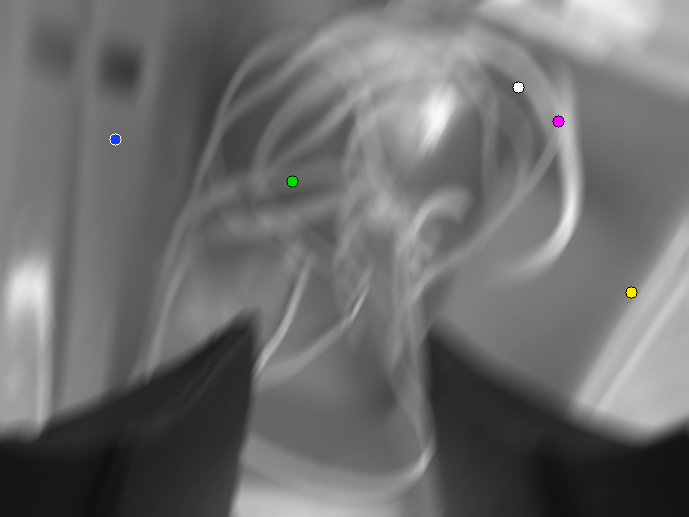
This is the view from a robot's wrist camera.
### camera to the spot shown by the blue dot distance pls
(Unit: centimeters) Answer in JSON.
{"value_cm": 8.0}

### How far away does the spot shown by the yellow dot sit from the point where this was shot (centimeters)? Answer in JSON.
{"value_cm": 11.2}

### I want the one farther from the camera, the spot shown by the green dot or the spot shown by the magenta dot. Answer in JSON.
{"value": "spot shown by the green dot"}

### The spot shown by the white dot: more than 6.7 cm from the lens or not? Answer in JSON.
{"value": true}

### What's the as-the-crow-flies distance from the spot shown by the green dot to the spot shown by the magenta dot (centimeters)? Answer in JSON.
{"value_cm": 8.0}

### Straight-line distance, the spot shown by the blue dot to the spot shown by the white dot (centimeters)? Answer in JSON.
{"value_cm": 12.2}

